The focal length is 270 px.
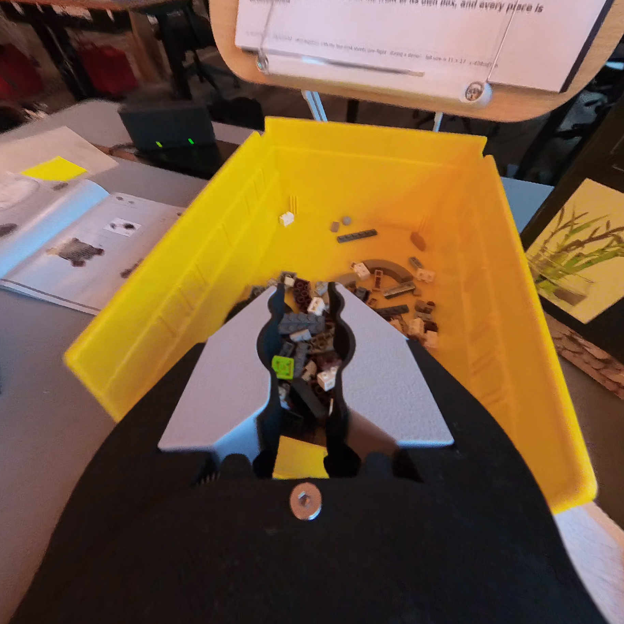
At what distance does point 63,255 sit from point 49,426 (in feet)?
0.642

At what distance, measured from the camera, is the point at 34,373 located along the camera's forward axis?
0.226m

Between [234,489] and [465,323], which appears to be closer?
[234,489]

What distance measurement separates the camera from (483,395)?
6.40 inches

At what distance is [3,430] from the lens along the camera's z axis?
0.657 ft

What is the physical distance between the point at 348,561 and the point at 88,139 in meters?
0.682

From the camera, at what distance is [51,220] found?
33.1cm

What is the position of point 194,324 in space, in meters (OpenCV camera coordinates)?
(-0.087, 0.010, 0.204)

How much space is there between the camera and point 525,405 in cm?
12.8

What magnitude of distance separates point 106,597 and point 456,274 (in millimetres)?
261

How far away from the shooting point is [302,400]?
196mm

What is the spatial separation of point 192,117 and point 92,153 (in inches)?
7.13

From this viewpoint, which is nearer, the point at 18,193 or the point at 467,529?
the point at 467,529

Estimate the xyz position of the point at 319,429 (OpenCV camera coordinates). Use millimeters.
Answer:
(5, 85, 198)

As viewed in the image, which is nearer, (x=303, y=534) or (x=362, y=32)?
(x=303, y=534)

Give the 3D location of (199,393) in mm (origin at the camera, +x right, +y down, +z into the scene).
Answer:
(-31, 23, 76)

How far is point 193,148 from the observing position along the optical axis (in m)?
0.455

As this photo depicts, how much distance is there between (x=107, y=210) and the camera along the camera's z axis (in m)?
0.350

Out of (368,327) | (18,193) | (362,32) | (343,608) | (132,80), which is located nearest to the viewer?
(343,608)

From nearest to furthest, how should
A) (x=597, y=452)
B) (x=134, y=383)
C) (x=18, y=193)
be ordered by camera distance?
(x=134, y=383)
(x=597, y=452)
(x=18, y=193)

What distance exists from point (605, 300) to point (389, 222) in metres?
0.204

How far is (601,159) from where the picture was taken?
168 mm

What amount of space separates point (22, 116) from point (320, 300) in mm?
3479
